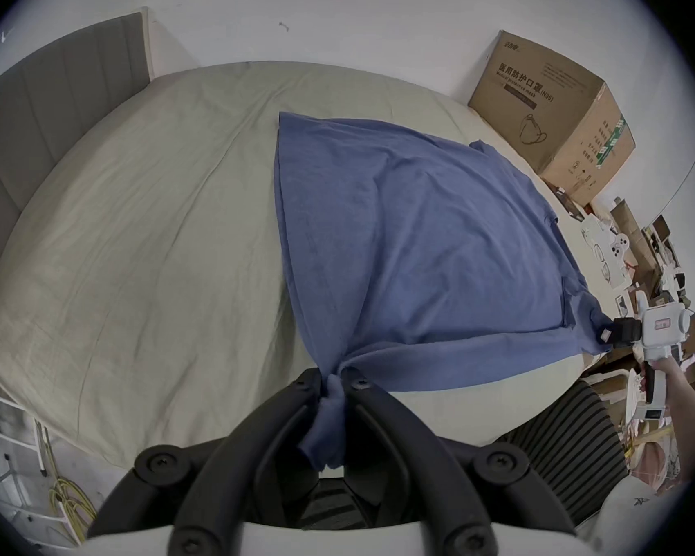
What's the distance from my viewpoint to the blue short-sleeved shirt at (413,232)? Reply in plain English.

About 25.4 cm.

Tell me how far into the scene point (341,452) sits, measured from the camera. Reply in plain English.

It's 8.4 cm away.

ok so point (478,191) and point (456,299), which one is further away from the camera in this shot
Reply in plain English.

I'd go with point (478,191).

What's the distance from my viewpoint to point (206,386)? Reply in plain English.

Somewhere near 14.0 cm.

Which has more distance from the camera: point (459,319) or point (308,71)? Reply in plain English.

Point (308,71) is more distant.

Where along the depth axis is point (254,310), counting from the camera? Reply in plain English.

Its depth is about 17.9 cm.

